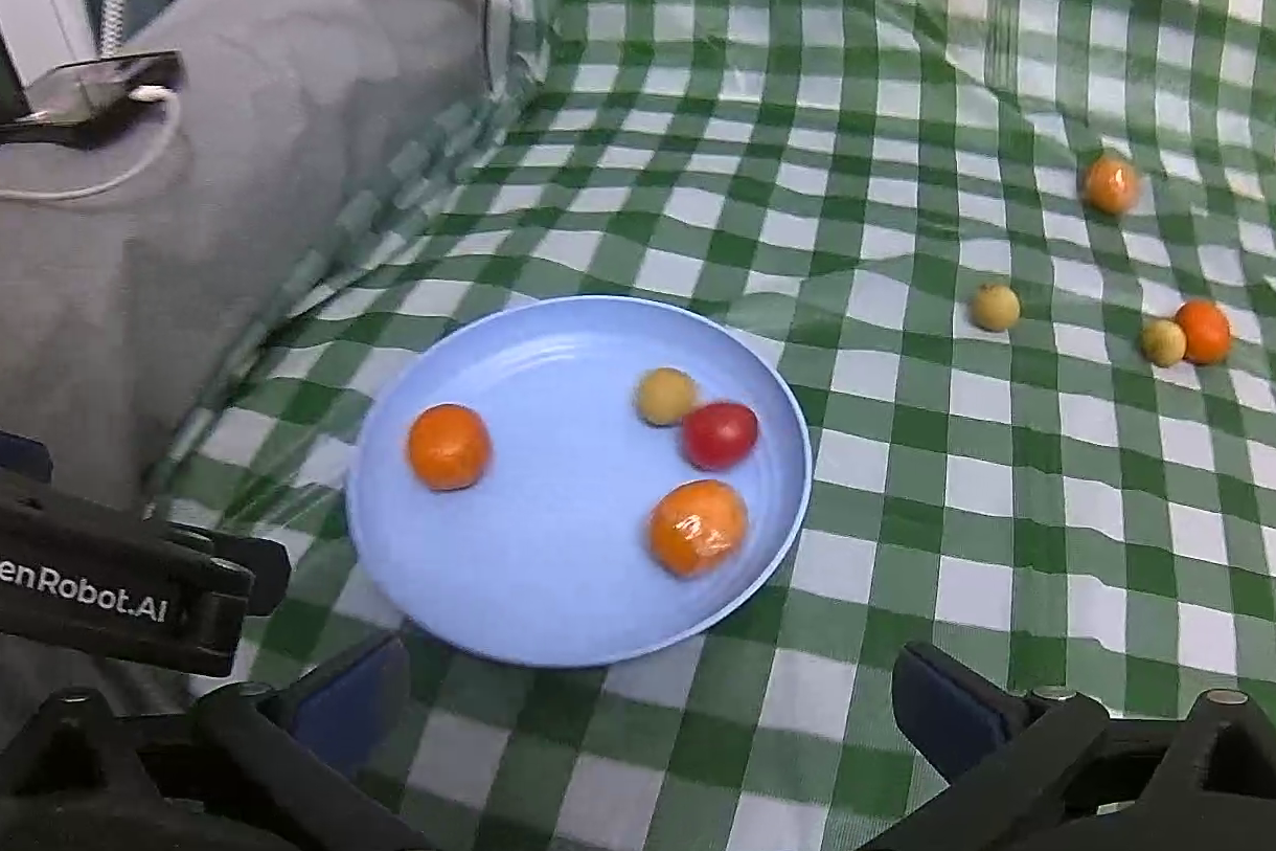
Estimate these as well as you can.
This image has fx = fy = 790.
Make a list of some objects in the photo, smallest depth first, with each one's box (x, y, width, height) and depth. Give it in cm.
1. orange fruit: [648, 479, 100, 98], 30.1 cm
2. light blue plate: [346, 296, 466, 372], 32.0 cm
3. orange fruit: [407, 404, 85, 88], 32.9 cm
4. red ball: [680, 402, 78, 69], 33.1 cm
5. small yellow fruit: [635, 367, 63, 60], 35.2 cm
6. orange fruit: [1175, 299, 57, 66], 36.5 cm
7. small yellow fruit: [1140, 319, 47, 48], 37.0 cm
8. small yellow fruit: [971, 284, 50, 48], 39.4 cm
9. orange fruit: [1084, 153, 56, 63], 44.7 cm

